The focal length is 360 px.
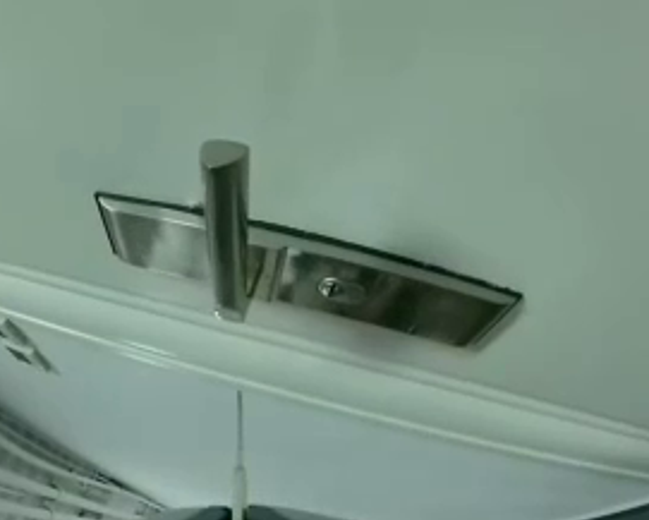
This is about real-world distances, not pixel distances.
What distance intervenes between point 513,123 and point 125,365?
0.537m

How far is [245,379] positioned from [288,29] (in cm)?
33.9

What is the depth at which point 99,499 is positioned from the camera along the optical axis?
232.1cm

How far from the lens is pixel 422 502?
75.7 centimetres

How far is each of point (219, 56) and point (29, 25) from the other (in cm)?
11.9

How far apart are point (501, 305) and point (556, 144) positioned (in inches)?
4.73

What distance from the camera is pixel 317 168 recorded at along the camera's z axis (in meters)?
0.218

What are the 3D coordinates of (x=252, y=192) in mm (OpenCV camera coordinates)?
(-46, -45, 235)

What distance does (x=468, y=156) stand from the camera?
200 mm

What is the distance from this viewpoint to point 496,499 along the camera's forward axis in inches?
25.58

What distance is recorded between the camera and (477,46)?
16.1cm

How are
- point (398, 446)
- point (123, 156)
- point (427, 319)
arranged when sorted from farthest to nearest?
point (398, 446) → point (427, 319) → point (123, 156)

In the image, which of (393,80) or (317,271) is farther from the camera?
(317,271)

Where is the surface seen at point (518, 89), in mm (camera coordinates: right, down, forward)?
(96, -84, 171)

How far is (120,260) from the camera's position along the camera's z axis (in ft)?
0.949

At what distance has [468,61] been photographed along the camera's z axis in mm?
166

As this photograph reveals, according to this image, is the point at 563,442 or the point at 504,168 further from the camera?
the point at 563,442
